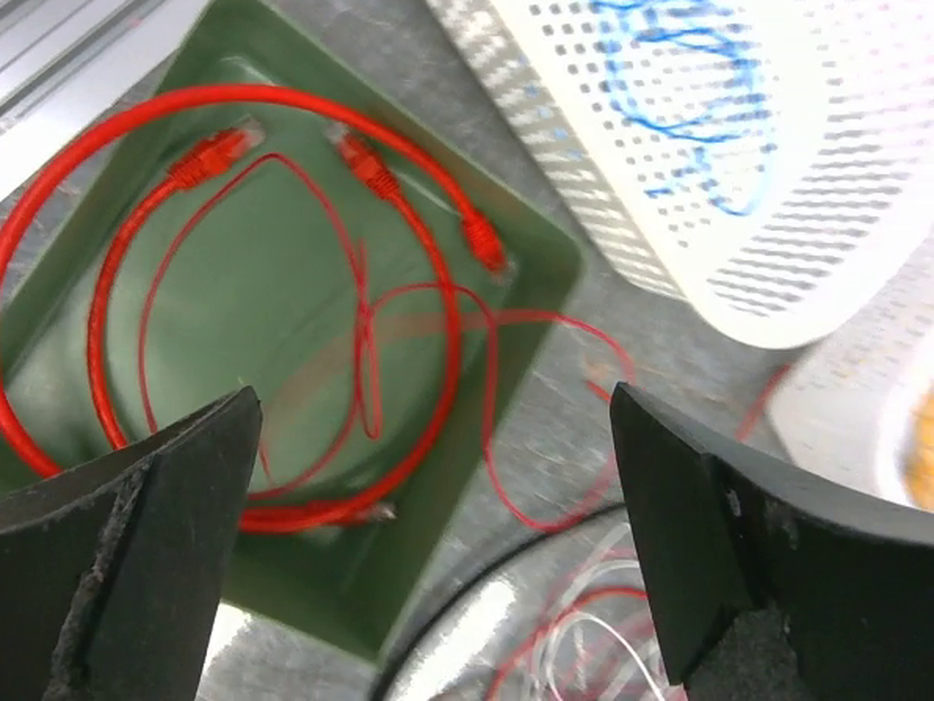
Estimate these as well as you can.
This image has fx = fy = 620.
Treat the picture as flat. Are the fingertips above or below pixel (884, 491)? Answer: above
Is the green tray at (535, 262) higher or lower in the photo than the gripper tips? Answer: higher
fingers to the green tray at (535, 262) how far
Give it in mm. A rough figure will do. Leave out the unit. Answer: 170
